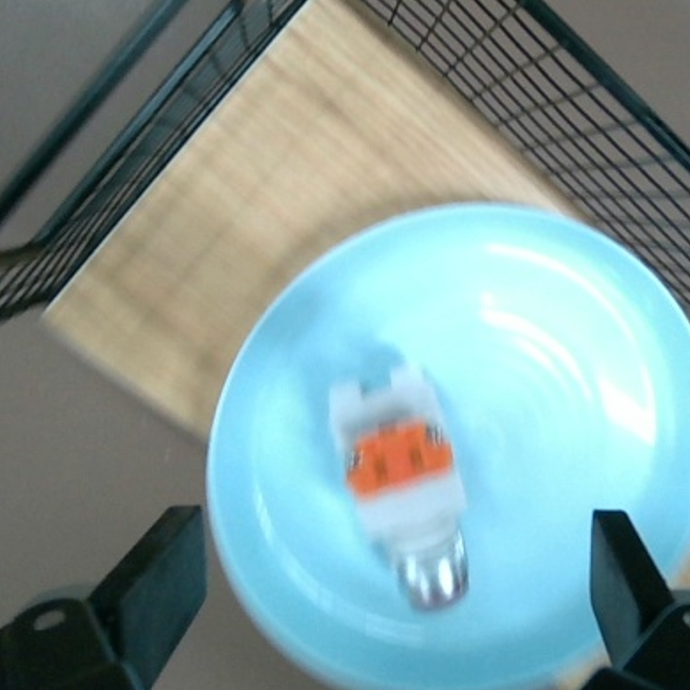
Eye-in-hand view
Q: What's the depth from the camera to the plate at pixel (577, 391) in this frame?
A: 261 millimetres
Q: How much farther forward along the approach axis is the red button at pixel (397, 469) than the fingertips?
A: 57 millimetres
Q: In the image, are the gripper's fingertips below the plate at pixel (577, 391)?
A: yes
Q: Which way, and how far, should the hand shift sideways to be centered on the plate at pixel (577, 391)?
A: 62 millimetres to the right
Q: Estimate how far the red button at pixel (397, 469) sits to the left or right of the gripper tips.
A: 4 millimetres to the left
